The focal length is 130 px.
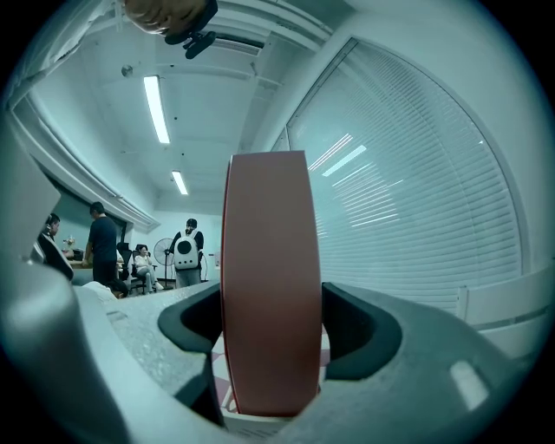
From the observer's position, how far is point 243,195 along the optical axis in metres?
0.08

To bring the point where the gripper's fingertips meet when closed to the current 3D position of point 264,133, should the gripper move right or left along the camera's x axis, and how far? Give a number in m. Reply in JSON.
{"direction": "left", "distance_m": 0.179}

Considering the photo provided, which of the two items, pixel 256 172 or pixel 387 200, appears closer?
pixel 256 172

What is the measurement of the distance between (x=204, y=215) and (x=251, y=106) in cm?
400.4

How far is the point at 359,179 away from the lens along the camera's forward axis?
57.1 cm

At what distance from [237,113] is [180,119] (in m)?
1.18

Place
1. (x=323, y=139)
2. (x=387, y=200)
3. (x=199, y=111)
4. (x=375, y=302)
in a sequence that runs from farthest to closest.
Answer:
1. (x=199, y=111)
2. (x=323, y=139)
3. (x=387, y=200)
4. (x=375, y=302)

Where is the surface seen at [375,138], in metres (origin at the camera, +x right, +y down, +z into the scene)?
(0.471, -0.380, 0.467)

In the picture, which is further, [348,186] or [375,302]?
[348,186]

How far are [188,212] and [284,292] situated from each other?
5389 mm

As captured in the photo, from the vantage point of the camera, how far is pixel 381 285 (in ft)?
1.41

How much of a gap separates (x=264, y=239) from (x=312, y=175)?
3.121 ft

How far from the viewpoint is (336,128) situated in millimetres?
690

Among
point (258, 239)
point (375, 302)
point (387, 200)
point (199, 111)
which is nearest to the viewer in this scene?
point (375, 302)

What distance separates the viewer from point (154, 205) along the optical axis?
3.86 metres

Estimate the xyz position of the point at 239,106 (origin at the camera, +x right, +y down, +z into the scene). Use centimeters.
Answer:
(-66.5, -210.6, 194.9)

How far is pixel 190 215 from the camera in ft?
14.38

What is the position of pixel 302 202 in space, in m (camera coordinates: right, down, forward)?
(0.016, -0.010, 0.078)

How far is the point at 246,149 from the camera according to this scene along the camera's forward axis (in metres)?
3.07

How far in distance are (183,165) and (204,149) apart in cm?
94.3

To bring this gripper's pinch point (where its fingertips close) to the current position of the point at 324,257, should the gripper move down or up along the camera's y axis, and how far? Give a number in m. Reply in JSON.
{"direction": "down", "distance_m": 0.189}

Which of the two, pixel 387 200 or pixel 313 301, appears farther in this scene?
pixel 387 200

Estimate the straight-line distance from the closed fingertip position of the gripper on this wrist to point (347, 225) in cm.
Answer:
65.0

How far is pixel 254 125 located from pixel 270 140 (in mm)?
1156

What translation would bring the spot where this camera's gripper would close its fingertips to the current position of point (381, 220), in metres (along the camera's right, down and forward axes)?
(0.457, -0.046, 0.358)

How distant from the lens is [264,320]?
0.201ft

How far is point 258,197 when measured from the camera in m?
0.08
